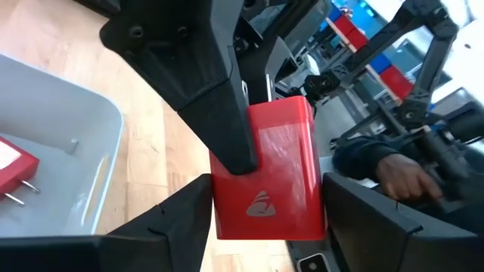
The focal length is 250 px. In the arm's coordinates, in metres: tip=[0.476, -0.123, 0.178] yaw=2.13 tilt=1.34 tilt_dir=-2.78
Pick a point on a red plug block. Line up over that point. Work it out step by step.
Red plug block: at (19, 163)
Going straight down, the gripper lands at: (266, 181)
Gap right in the picture ~ -0.113 m
Gap up in the picture ~ 0.055 m
Picture right, in the arm's axes = (cos(yaw), sin(yaw)) = (cos(2.13), sin(2.13)) = (-0.531, 0.848)
Picture up, in the arm's axes = (-sin(yaw), cos(yaw)) = (-0.848, -0.531)
Move = gap right * picture right + gap up * picture up = -0.113 * (-0.531, 0.848) + 0.055 * (-0.848, -0.531) = (0.013, -0.125) m
New position = tip + move = (0.476, -0.123) + (0.013, -0.125) = (0.489, -0.248) m
Distance to move = sqrt(0.013**2 + (-0.125)**2) = 0.126 m
Already lined up (within 0.02 m)? 0.126 >= 0.02, so no
